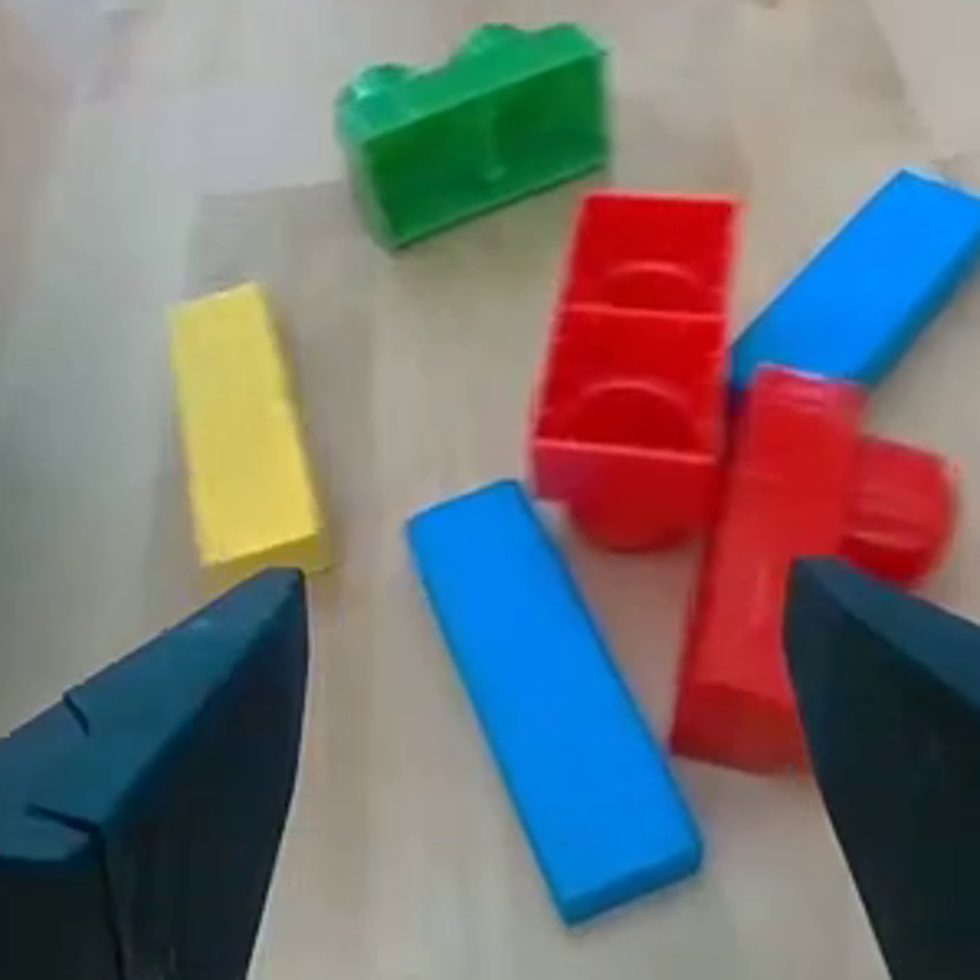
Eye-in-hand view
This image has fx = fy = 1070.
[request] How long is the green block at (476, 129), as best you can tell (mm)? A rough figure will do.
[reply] 65
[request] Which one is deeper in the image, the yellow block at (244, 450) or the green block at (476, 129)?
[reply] green block
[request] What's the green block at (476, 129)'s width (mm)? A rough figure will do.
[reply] 37
